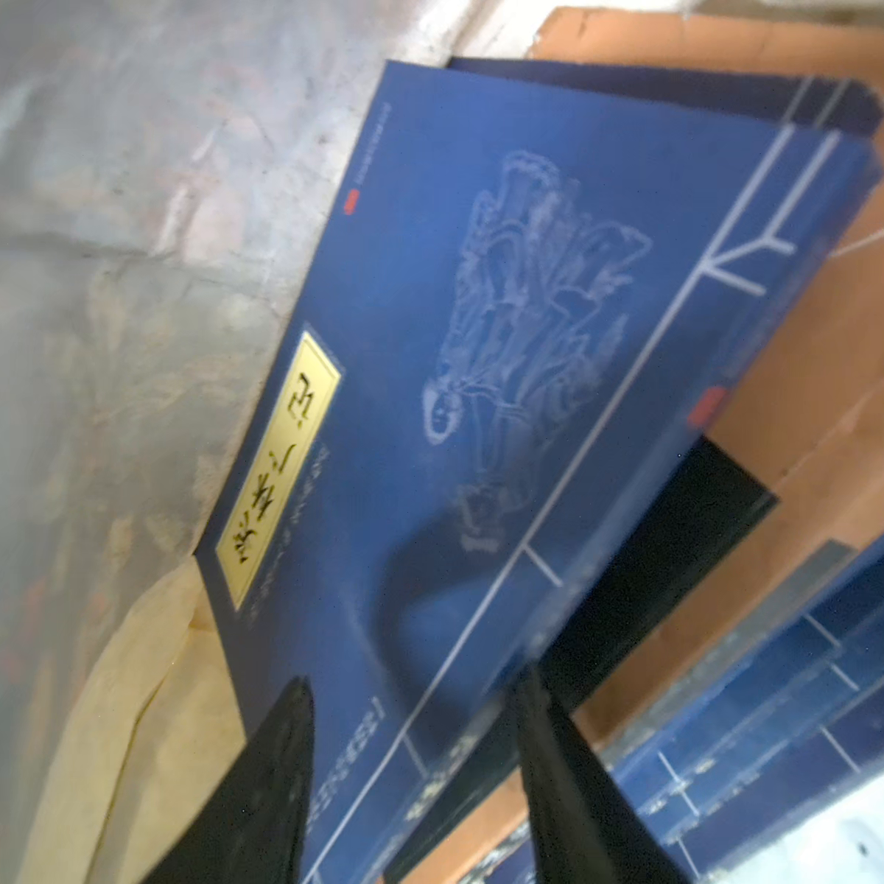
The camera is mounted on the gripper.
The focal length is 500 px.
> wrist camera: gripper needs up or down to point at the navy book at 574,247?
up
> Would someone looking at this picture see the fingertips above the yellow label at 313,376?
no
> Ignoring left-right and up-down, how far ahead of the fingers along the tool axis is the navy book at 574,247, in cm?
3.5 centimeters
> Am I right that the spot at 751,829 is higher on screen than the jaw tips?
no
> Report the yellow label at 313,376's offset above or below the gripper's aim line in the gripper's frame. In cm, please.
up by 3.3 centimeters
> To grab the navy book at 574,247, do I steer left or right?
right
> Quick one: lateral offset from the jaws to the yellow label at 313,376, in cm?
left by 3.4 centimeters
